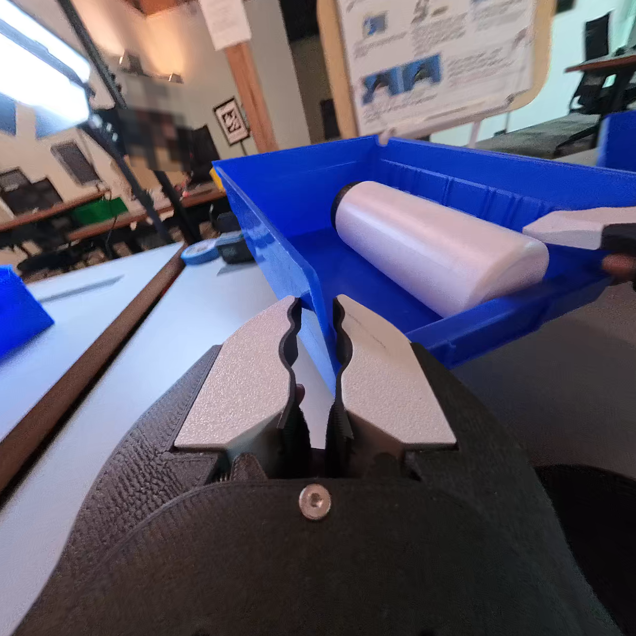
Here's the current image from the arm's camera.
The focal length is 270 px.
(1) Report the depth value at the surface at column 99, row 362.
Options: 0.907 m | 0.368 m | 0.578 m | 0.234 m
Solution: 0.368 m
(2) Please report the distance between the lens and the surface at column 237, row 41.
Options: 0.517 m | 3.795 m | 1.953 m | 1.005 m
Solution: 1.953 m
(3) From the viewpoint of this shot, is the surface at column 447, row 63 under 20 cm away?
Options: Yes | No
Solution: No
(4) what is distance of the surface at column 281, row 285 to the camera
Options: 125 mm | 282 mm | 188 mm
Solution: 188 mm
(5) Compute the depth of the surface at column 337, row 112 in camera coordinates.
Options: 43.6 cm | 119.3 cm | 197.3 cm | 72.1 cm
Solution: 43.6 cm
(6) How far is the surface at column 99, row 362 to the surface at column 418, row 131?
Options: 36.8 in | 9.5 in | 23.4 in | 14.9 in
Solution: 23.4 in
